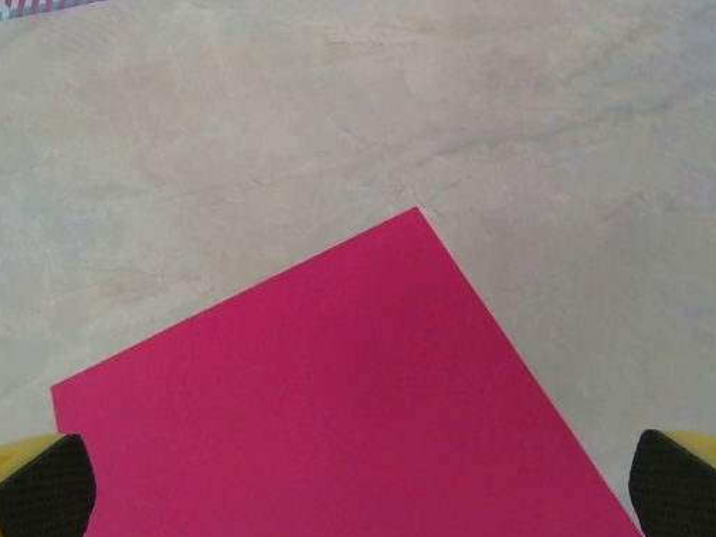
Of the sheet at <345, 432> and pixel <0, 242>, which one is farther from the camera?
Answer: Pixel <0, 242> lies farther out.
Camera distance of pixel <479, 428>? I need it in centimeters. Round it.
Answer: Estimated at 21 cm.
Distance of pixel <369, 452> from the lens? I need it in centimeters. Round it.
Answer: I'd say 22 cm.
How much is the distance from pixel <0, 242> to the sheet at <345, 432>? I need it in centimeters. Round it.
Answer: It comes to 22 cm.
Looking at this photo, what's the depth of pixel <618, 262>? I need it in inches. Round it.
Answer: Around 9 in.
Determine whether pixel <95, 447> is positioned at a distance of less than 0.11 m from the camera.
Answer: No.
